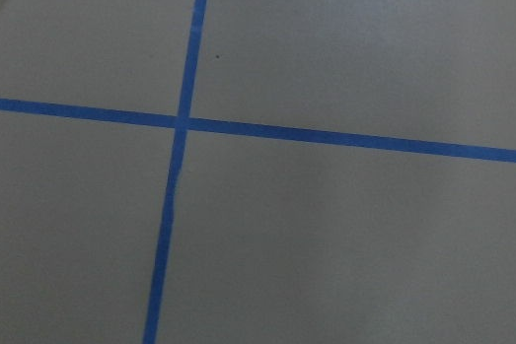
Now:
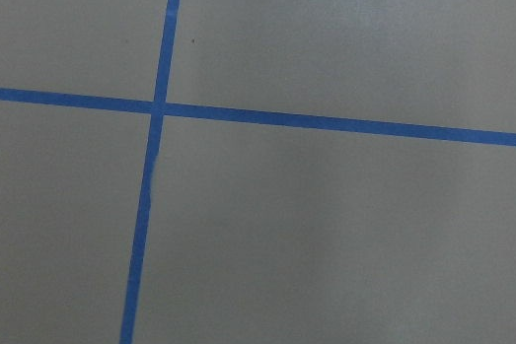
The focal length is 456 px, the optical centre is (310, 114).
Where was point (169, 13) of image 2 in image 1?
[193, 29]
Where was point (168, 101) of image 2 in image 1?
[191, 116]
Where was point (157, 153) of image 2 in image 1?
[180, 167]
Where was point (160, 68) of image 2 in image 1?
[184, 83]
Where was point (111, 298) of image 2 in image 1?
[134, 311]
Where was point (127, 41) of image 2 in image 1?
[152, 56]
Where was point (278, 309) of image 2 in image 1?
[299, 325]
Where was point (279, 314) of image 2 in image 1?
[300, 330]
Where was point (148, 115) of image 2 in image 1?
[172, 130]
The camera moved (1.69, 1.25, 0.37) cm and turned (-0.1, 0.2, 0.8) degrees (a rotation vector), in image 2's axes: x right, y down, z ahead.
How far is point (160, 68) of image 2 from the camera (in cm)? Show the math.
In image 1: (184, 83)
Lens distortion: small
Without the rotation = (184, 83) rotated by (0.1, -0.2, -0.8) degrees = (182, 84)
Parallax in x = 182 - 160 = 22 px
Pixels from centre = 182 - 310 = -128 px
Depth = (focal length × move right - pixels from centre × move ahead) / parallax = (456 × 1.69 - (-128) × 0.37) / 22 = (770.64 - (-47.36)) / 22 = 818 / 22 = 37.2 cm
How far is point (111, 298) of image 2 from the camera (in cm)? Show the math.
In image 1: (134, 311)
Lens distortion: small
Without the rotation = (134, 311) rotated by (0.1, -0.2, -0.8) degrees = (135, 313)
Parallax in x = 135 - 111 = 24 px
Pixels from centre = 135 - 310 = -175 px
Depth = (focal length × move right - pixels from centre × move ahead) / parallax = (456 × 1.69 - (-175) × 0.37) / 24 = (770.64 - (-64.75)) / 24 = 835.39 / 24 = 34.8 cm
